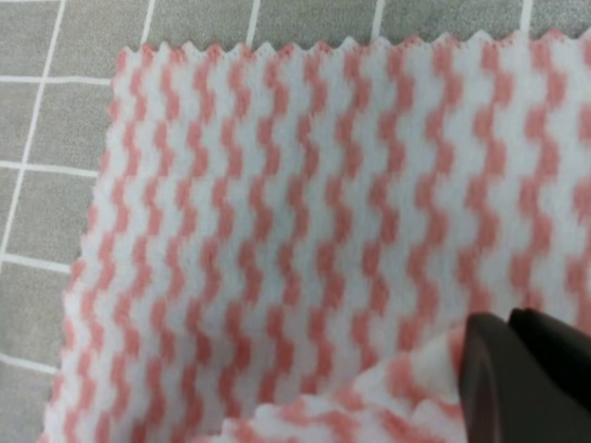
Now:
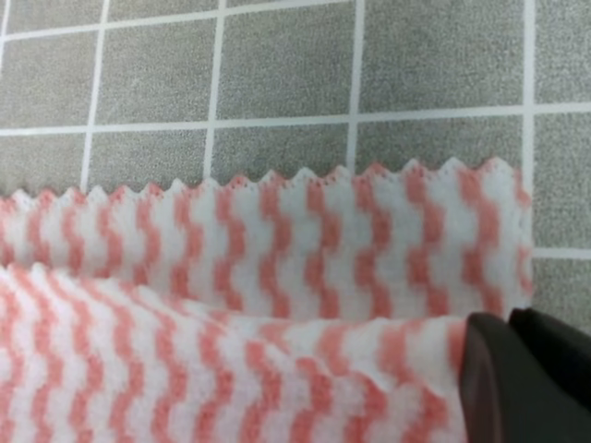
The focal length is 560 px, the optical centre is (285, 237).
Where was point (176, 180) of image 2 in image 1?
[347, 38]
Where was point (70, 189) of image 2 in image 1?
[238, 45]
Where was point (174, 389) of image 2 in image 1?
[339, 218]
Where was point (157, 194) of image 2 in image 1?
[327, 51]
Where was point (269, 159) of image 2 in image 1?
[441, 19]
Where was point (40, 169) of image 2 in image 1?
[206, 27]
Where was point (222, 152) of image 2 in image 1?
[392, 13]
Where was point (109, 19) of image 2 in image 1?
out of view
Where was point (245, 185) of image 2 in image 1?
[416, 43]
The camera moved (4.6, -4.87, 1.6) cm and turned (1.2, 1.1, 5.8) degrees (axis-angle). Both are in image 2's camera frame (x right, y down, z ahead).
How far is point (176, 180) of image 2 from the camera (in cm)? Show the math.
Match in image 1: (347, 38)
Lens distortion: small
With the camera's turn undone = (347, 38) rotated by (-1.2, -1.1, -5.8) degrees = (316, 47)
Shift in x = 316 - 176 = 140 px
Pixels from centre = 316 - 285 = 31 px
Depth = (focal length * move right - pixels from centre * move ahead) / shift = (560 * 4.6 - 31 * 1.6) / 140 = (2576 - 49.6) / 140 = 2526.4 / 140 = 18.0 cm
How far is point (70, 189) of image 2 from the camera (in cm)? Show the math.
Match in image 1: (238, 45)
Lens distortion: small
With the camera's turn undone = (238, 45) rotated by (-1.2, -1.1, -5.8) degrees = (209, 64)
Shift in x = 209 - 70 = 139 px
Pixels from centre = 209 - 285 = -76 px
Depth = (focal length * move right - pixels from centre * move ahead) / shift = (560 * 4.6 - (-76) * 1.6) / 139 = (2576 - (-121.6)) / 139 = 2697.6 / 139 = 19.4 cm
